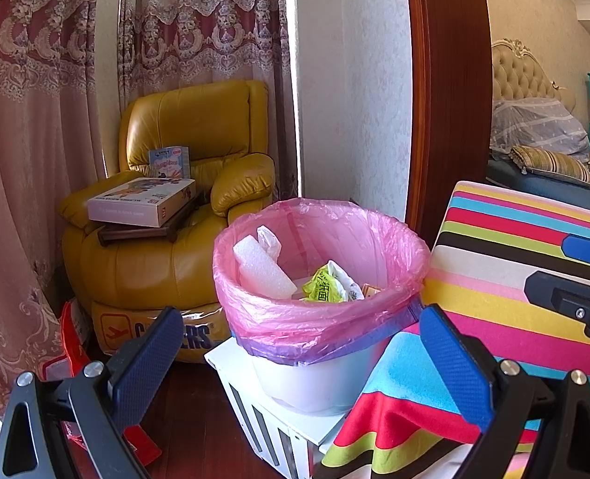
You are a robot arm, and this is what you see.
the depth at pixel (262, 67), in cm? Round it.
The camera is 144 cm from pixel (262, 67).
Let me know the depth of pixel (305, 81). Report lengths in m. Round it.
That's 1.36 m.
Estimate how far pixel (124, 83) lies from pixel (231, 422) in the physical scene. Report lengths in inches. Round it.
72 in
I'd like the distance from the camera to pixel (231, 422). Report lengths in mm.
Pixel (231, 422) sits about 786 mm away.
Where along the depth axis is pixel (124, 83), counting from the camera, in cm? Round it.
I'd say 133 cm.
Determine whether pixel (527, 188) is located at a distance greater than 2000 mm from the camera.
no
